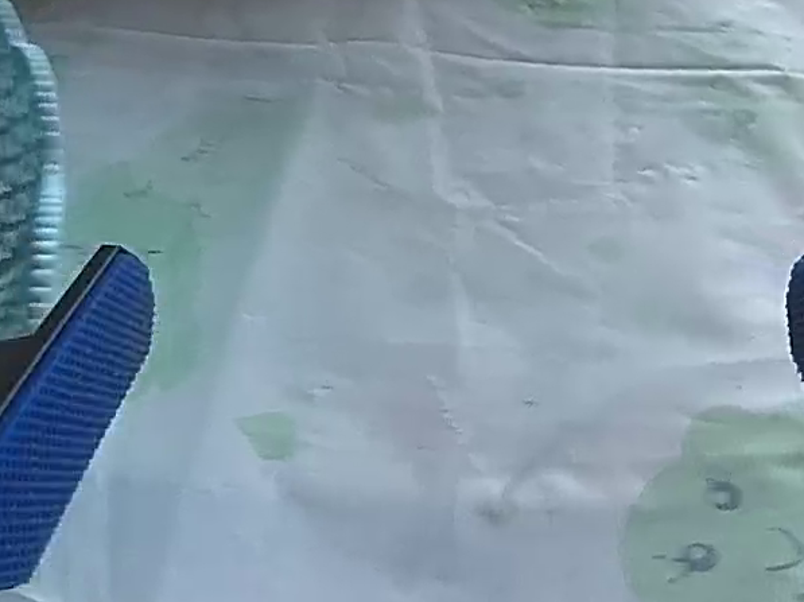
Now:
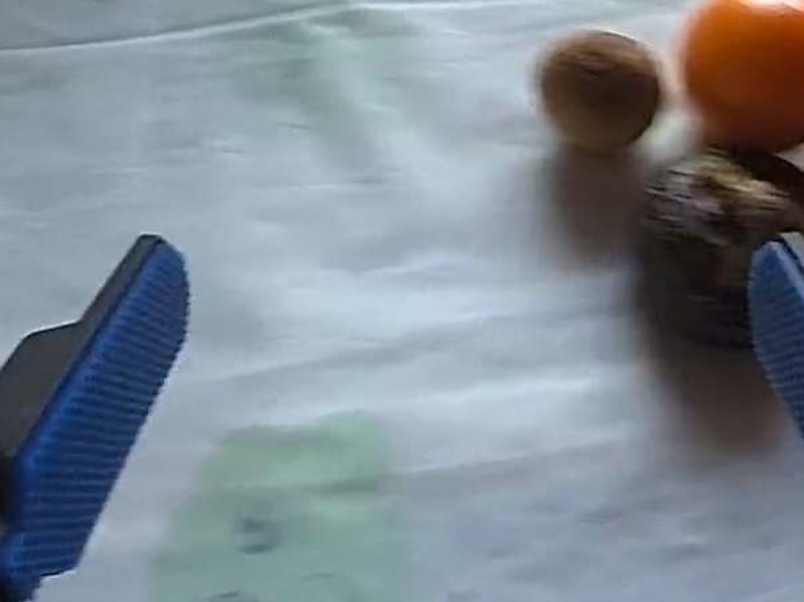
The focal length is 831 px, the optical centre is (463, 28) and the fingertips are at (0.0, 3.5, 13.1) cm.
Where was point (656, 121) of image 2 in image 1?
out of view
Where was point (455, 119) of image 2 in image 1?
out of view
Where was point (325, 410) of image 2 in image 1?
[782, 397]
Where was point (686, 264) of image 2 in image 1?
out of view
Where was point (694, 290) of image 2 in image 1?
out of view
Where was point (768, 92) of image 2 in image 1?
out of view
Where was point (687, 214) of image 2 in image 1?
out of view
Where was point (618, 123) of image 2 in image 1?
out of view
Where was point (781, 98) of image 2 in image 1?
out of view
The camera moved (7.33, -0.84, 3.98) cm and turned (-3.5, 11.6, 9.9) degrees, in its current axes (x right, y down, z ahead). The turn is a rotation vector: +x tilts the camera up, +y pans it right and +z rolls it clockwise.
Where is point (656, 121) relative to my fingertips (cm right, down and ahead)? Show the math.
Same point in image 1: out of view, so can't triangulate
Depth ≈ 17.0 cm
Right of the camera = (x − centre x) × depth ÷ focal length = (656 − 463) × 17.0 ÷ 831 = 3.9 cm
Down from the camera = (y − centre y) × depth ÷ focal length = (121 − 28) × 17.0 ÷ 831 = 1.9 cm
Offset = (right, down, depth) − fingertips = (3.9, 1.9, 17.0) − (0.0, 3.5, 13.1) = (3.9, -1.6, 3.9) cm
If I closed now, would that point be between the fingertips? no
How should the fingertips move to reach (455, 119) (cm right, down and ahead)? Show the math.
Same point in image 1: out of view, so can't triangulate
Depth ≈ 18.5 cm
Right of the camera = (x − centre x) × depth ÷ focal length = (455 − 463) × 18.5 ÷ 831 = -0.2 cm
Down from the camera = (y − centre y) × depth ÷ focal length = (119 − 28) × 18.5 ÷ 831 = 2.0 cm
Offset = (right, down, depth) − fingertips = (-0.2, 2.0, 18.5) − (0.0, 3.5, 13.1) = (-0.2, -1.5, 5.4) cm
If I closed now, would that point be between the fingertips? no
